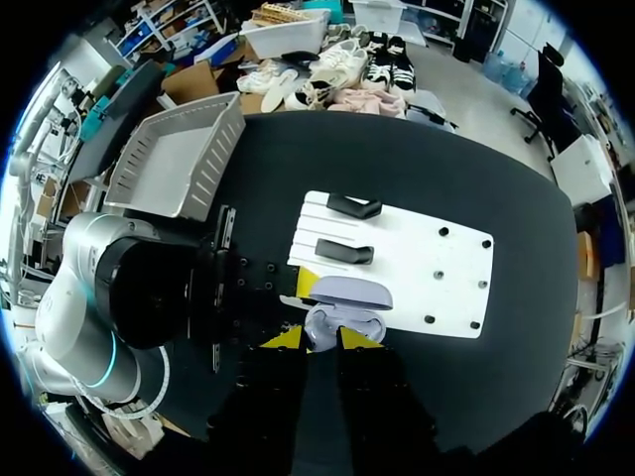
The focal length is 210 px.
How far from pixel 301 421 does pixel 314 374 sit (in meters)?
0.095

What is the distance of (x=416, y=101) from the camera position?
1.150 m

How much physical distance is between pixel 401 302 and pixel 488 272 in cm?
15.3

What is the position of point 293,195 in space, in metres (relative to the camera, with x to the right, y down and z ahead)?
(-0.043, -0.079, 0.302)

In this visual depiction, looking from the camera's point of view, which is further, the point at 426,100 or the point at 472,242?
the point at 426,100

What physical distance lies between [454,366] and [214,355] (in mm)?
312

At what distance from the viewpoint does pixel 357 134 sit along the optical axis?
0.311 m

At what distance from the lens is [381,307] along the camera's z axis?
0.115m

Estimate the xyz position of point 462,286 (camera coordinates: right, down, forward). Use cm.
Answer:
(19.8, 5.2, 24.3)

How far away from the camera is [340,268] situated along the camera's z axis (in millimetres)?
267

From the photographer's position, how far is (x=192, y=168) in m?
0.240

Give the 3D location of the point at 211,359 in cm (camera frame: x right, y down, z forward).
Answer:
(-9.0, 9.0, 13.7)

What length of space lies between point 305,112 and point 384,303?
37.2 cm

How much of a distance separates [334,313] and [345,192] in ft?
0.685

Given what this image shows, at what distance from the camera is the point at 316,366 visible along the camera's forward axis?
25.4 cm

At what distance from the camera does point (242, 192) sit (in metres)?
0.314

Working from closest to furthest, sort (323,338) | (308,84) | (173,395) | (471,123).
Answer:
(323,338) → (173,395) → (308,84) → (471,123)

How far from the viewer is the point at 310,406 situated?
243 mm

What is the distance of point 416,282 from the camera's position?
25.3cm

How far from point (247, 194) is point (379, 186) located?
0.204m

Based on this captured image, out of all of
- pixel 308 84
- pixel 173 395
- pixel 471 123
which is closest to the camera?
pixel 173 395

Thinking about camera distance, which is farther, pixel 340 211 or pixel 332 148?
pixel 332 148

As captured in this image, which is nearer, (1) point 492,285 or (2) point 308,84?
(1) point 492,285
